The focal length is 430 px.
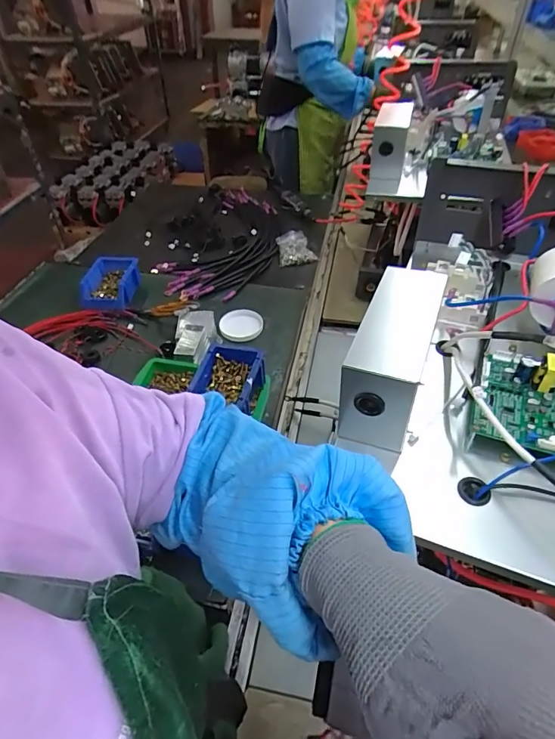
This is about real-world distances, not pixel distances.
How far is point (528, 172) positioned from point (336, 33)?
99.5cm

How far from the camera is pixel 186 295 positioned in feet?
3.555

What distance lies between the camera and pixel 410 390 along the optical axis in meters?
0.389

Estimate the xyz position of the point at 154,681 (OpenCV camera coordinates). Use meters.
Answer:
(-0.057, 0.146, 0.201)

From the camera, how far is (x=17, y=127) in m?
2.002

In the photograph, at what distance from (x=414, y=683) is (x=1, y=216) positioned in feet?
7.707

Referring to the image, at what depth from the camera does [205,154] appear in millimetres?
2311

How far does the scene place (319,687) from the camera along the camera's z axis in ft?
0.766

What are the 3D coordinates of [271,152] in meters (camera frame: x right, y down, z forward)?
(-0.025, -0.858, 1.704)

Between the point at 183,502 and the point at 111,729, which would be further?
the point at 183,502

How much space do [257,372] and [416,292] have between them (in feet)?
1.159

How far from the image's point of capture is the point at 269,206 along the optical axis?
1.443 meters

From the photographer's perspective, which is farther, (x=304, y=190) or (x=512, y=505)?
(x=304, y=190)

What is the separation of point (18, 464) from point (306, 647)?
0.160 metres

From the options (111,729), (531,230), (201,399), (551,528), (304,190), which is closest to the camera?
(111,729)

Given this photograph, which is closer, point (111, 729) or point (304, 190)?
point (111, 729)

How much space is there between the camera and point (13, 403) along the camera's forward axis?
0.643ft

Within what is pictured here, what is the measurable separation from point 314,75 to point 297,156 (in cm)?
25.8

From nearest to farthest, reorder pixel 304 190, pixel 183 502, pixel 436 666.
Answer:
pixel 436 666 → pixel 183 502 → pixel 304 190

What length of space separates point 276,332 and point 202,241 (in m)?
0.447

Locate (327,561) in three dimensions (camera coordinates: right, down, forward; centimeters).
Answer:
(2.3, 8.9, 19.9)

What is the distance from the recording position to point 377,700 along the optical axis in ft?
0.506

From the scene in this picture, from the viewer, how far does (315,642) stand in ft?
0.711
